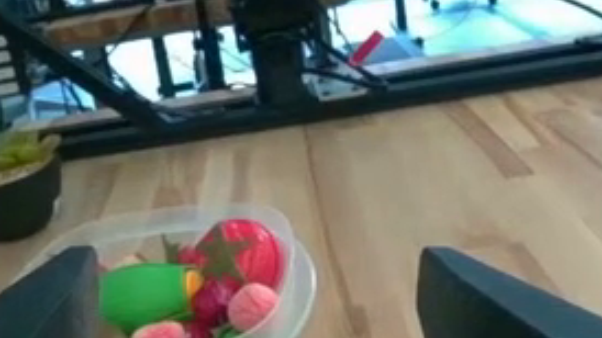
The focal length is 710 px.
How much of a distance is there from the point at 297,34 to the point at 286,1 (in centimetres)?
4.4

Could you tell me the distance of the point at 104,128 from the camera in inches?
30.41

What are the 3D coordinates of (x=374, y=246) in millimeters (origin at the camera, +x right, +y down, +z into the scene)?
(48, 52, 494)

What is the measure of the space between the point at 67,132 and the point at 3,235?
0.763ft

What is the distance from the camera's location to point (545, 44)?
0.825m

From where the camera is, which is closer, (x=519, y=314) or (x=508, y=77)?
(x=519, y=314)

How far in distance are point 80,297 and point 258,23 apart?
63.9 centimetres

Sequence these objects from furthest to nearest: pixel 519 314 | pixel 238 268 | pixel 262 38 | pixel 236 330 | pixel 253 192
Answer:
pixel 262 38 → pixel 253 192 → pixel 238 268 → pixel 236 330 → pixel 519 314

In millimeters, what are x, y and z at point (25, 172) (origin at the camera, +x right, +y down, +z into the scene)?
(-220, 3, 549)

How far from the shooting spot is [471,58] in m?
0.812

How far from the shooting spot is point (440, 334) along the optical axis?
4.05 inches

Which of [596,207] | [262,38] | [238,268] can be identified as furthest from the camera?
[262,38]

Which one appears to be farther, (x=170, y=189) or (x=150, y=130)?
(x=150, y=130)

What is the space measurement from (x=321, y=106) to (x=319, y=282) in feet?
1.035

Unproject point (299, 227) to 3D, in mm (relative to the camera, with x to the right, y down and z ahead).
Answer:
(-2, 43, 535)

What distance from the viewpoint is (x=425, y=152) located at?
0.631m

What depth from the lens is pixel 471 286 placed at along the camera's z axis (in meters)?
0.094

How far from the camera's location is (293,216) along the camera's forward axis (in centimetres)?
55.1

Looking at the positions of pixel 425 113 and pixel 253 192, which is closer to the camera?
pixel 253 192

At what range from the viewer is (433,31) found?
3.996 meters

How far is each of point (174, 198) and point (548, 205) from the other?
293 millimetres

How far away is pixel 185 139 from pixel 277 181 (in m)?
0.166

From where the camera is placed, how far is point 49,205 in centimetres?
58.0
